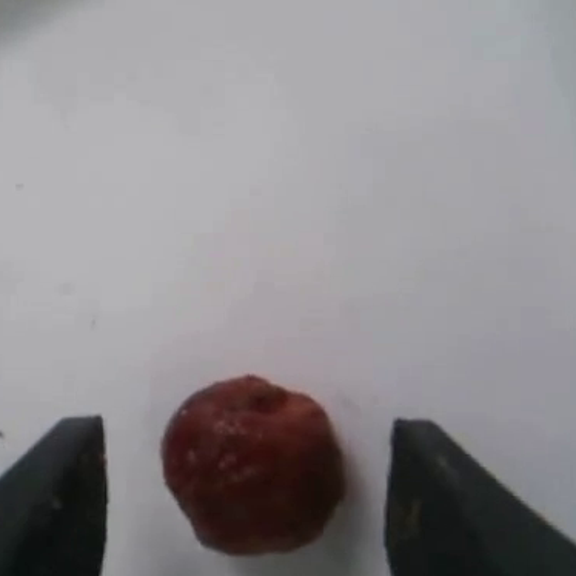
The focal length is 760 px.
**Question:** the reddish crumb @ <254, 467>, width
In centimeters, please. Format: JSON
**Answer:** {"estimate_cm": 2.8}

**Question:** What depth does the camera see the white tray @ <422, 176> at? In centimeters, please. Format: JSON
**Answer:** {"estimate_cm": 12.1}

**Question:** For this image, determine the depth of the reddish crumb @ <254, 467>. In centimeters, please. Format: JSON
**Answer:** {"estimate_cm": 11.4}

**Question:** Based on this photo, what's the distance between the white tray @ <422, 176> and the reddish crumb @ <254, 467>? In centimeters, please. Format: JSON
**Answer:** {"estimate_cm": 5.3}

